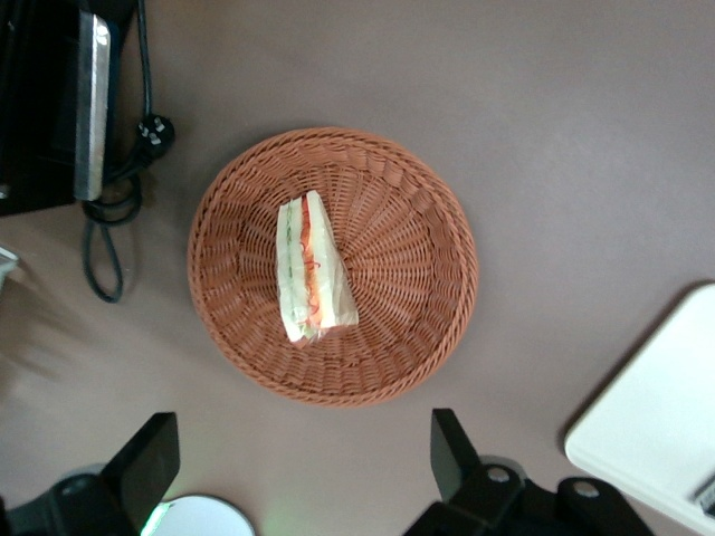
> When resizing the outline of the basket @ (412,225) to match the sandwich, would a scale factor below 1 be an error?
no
> If someone subtracted the length of the sandwich from the length of the basket @ (412,225) and got a negative number, did they make an error?
yes
